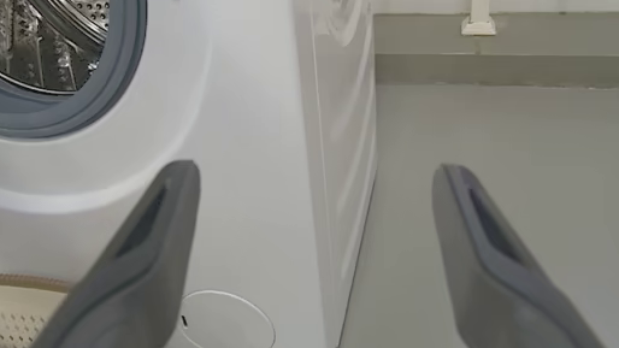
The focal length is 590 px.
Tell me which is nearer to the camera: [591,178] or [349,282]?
[349,282]

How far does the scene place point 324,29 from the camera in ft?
1.699

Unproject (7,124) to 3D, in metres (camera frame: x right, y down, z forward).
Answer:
(-0.293, -0.048, 0.574)

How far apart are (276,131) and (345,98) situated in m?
0.179

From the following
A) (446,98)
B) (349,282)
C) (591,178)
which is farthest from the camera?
(446,98)

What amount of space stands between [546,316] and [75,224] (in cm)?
59.3

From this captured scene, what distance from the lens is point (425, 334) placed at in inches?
28.63

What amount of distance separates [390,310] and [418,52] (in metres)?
0.627

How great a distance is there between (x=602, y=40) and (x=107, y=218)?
41.50 inches

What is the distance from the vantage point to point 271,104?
1.557 feet

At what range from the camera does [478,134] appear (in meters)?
1.076

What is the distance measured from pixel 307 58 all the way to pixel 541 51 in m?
0.878

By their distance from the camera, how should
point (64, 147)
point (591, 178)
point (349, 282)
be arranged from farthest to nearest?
point (591, 178) > point (349, 282) > point (64, 147)

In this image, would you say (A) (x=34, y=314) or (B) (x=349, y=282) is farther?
(B) (x=349, y=282)

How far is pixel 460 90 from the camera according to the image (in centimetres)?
122.1

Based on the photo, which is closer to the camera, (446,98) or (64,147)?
(64,147)

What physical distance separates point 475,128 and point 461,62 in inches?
7.18

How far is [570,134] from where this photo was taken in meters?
1.053

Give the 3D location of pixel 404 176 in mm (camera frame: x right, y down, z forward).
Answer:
(152, 1, 991)

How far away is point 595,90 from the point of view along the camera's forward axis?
1177 mm

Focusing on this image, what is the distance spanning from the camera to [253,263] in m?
0.583

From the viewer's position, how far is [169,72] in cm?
49.8

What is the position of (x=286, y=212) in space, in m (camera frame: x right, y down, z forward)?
(-0.021, 0.032, 0.537)
